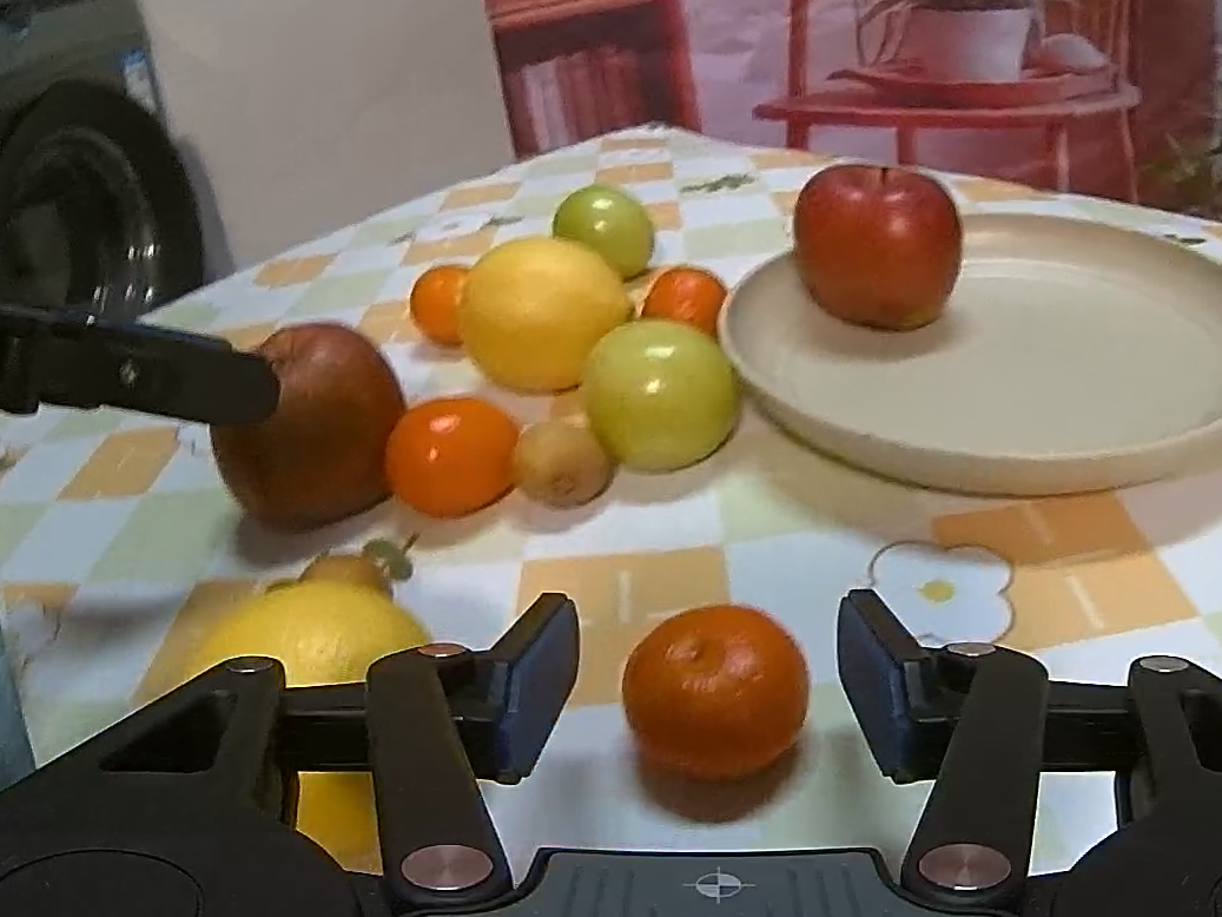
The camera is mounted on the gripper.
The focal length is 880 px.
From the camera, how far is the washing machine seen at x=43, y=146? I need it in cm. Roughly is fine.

It's 87 cm away.

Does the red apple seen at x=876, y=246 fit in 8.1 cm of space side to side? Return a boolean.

true

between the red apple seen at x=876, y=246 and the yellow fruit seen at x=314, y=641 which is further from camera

The red apple.

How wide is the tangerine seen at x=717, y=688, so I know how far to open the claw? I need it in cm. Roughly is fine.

Best guess: 4 cm.

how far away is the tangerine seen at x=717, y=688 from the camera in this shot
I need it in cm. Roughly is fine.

Looks like 16 cm.

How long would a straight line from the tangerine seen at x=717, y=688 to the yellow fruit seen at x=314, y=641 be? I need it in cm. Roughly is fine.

Just about 7 cm.

